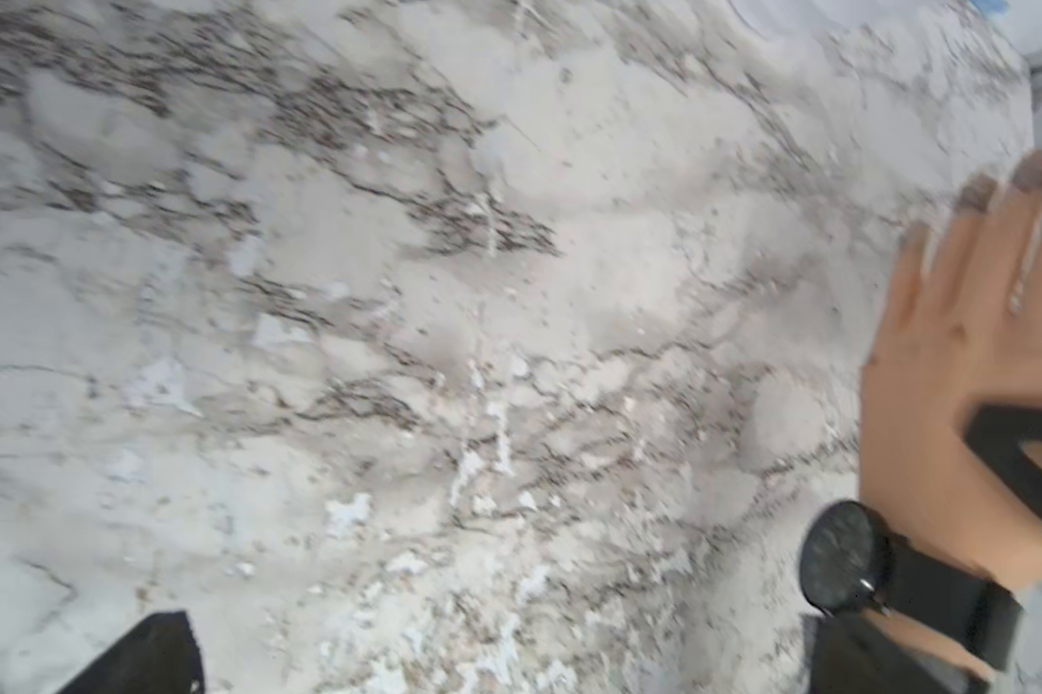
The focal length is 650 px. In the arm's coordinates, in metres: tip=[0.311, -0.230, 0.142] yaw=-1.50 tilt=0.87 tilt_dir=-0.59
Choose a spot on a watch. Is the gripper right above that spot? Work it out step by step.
Watch: at (865, 569)
Going straight down, the gripper lands at: (250, 516)
Offset right in the picture ≈ 0.184 m
Offset up in the picture ≈ -0.022 m
Picture right, in the arm's axes = (cos(yaw), sin(yaw)) = (cos(-1.50), sin(-1.50)) = (0.071, -0.997)
Picture up, in the arm's axes = (-sin(yaw), cos(yaw)) = (0.997, 0.071)
Move = offset right × picture right + offset up × picture up = 0.184 × (0.071, -0.997) + (-0.022) × (0.997, 0.071) = (-0.009, -0.185) m
Target = tip + move = (0.311, -0.230) + (-0.009, -0.185) = (0.302, -0.415) m
Distance to move = √((-0.009)² + (-0.185)²) = 0.185 m
Lined up (within 0.02 m)? 0.185 ≥ 0.02, so no
